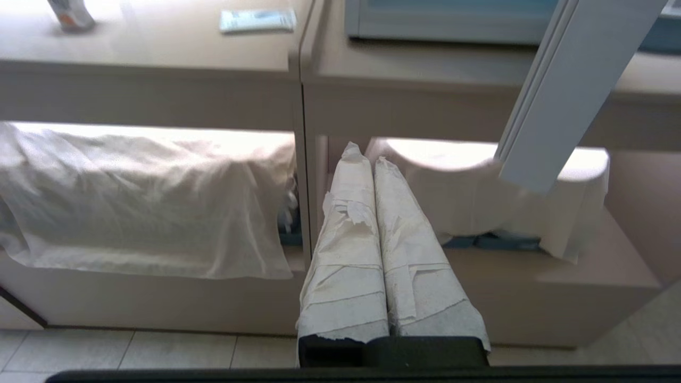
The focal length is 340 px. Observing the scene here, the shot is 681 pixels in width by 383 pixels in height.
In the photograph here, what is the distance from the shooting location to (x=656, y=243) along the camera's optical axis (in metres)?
0.846

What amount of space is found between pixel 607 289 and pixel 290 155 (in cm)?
82.9

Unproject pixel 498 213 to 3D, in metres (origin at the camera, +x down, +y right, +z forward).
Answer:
(0.044, 0.349, 0.774)

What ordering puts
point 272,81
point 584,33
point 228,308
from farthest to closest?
point 228,308
point 272,81
point 584,33

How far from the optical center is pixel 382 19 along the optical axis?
19.39 inches

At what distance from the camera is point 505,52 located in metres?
0.516

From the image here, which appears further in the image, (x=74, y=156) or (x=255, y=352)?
(x=255, y=352)

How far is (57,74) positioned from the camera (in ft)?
1.508

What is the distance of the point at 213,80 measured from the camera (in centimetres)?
46.3

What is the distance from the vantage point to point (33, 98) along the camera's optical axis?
0.491m

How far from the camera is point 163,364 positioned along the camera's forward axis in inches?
40.61

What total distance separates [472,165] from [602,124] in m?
0.245

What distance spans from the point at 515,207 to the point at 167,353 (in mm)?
1063

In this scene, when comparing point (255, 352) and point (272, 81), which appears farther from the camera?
point (255, 352)

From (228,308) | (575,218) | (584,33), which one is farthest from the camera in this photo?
(228,308)

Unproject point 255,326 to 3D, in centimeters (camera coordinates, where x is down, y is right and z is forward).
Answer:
(39.7, -26.2, 102.9)

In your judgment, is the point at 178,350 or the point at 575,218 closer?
the point at 575,218

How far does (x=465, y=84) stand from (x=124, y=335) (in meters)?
1.200

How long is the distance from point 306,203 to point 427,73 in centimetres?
31.0

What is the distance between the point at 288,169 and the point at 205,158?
0.186 meters

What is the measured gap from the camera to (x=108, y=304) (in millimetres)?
954

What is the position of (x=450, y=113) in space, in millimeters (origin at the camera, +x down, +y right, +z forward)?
(-115, 153, 491)

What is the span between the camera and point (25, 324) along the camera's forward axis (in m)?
1.009
